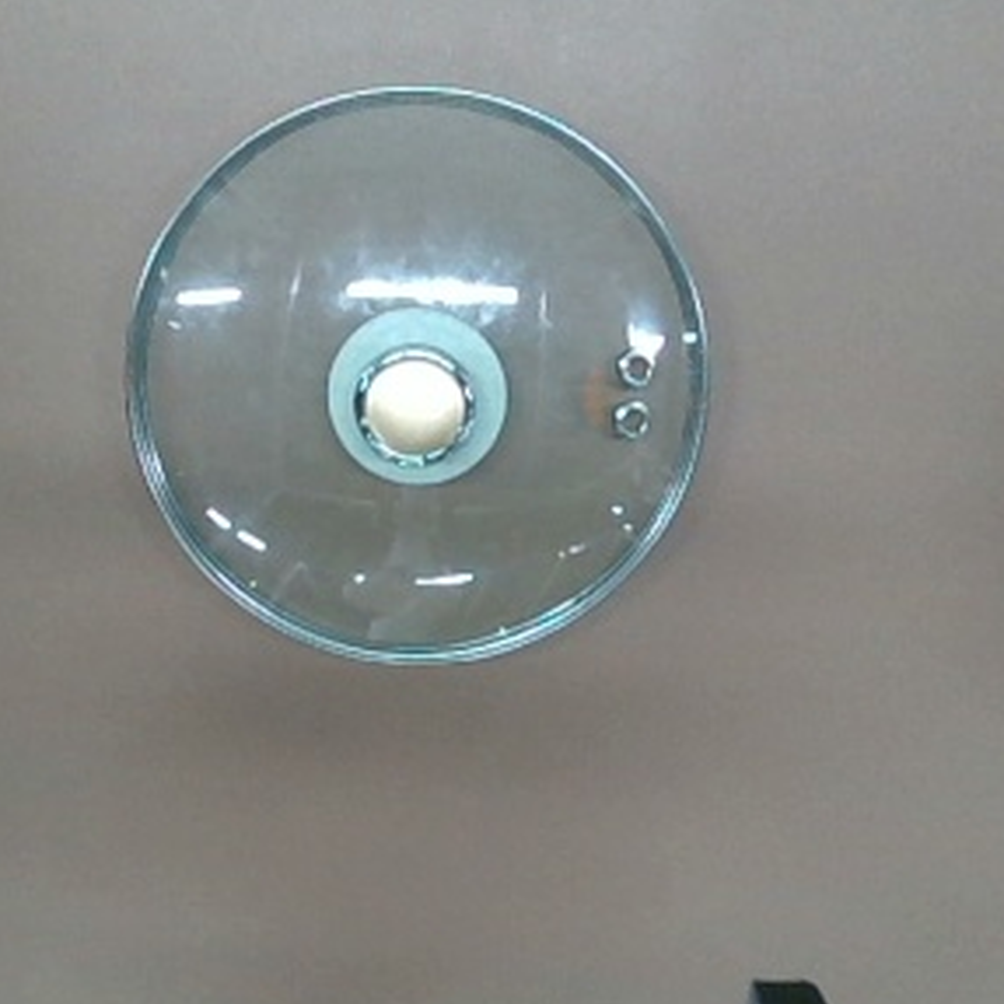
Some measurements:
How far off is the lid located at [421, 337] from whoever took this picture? 52.4 cm
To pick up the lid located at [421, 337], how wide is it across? 23.7 cm
